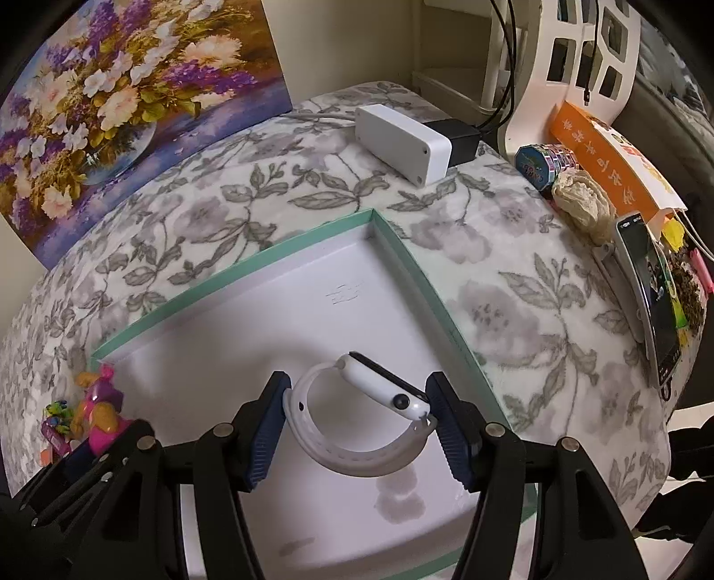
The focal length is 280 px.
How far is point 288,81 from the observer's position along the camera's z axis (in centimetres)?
32.4

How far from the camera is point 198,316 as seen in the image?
19.4cm

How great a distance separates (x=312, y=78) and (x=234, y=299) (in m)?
0.402

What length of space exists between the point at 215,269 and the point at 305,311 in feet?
0.319

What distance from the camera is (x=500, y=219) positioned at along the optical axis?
21.2 cm

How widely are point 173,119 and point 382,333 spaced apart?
0.399m

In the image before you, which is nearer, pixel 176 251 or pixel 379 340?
pixel 379 340

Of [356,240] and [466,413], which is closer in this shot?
[466,413]

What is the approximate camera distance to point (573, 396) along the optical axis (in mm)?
145

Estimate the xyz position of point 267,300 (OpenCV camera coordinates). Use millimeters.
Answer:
(-65, -5, 195)

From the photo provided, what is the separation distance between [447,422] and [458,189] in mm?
219

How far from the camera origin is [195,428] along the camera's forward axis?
0.521 ft

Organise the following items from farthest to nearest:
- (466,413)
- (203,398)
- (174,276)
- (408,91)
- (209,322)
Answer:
(408,91) > (174,276) > (209,322) > (203,398) > (466,413)

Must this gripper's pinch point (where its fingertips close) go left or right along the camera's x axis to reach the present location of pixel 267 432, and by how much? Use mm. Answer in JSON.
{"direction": "left", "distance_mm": 31}

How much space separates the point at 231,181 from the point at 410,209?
0.649ft

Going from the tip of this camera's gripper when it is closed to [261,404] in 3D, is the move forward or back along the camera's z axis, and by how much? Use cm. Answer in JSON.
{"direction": "back", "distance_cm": 4.0}

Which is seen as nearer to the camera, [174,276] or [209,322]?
[209,322]

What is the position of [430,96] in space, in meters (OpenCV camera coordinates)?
(0.134, -0.378, 0.374)

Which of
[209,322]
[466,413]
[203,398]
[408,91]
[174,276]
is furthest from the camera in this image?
[408,91]

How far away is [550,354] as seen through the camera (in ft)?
0.526

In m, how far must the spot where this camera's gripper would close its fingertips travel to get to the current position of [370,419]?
0.042

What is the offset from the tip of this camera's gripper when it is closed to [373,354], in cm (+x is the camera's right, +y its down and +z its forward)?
(1.0, -0.6, 4.3)

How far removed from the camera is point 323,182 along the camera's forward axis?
9.64 inches

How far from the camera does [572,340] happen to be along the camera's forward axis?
162 mm

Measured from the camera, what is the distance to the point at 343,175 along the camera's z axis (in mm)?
247

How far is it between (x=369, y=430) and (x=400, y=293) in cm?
9.3

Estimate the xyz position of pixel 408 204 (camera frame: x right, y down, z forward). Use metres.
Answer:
(0.046, -0.089, 0.225)
